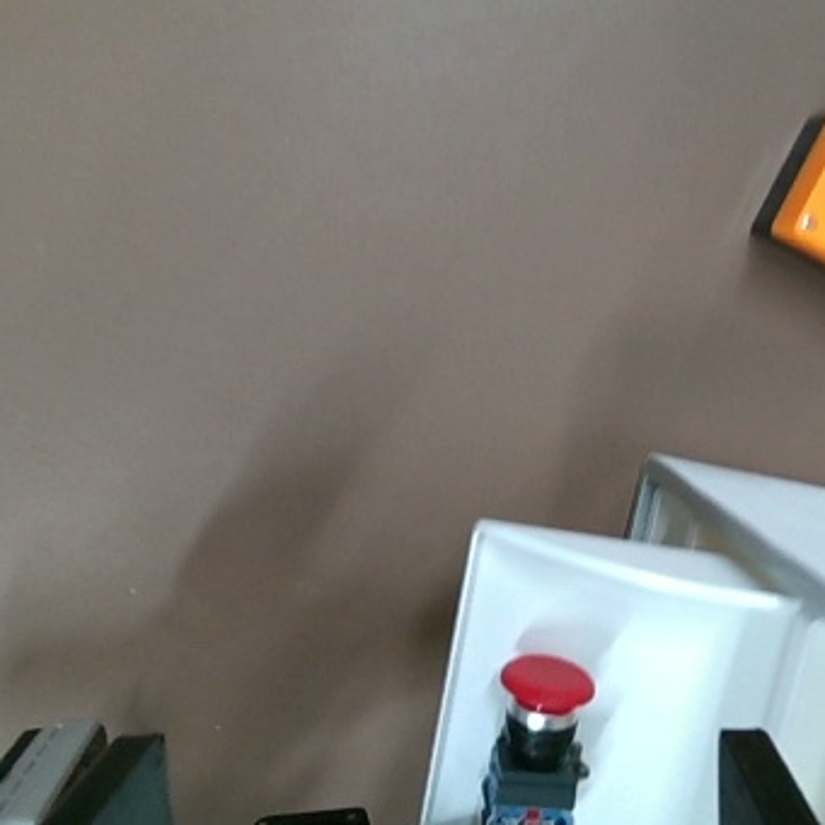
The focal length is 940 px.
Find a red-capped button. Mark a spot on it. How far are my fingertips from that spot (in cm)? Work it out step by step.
Where the fingertips would meet: at (442, 748), depth ≈ 16.4 cm
Red-capped button: at (543, 683), depth ≈ 36.9 cm
Forward = object depth − fingertip depth = 36.9 − 16.4 = 20.5 cm
Right of the fingertips ≈ 2.6 cm
Down from the fingertips ≈ 4.9 cm
Distance = √(forward² + right² + down²) = √(20.5² + 2.6² + 4.9²) = 21.2 cm
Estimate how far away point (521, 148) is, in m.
0.502
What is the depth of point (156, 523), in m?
0.521
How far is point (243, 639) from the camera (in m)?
0.538
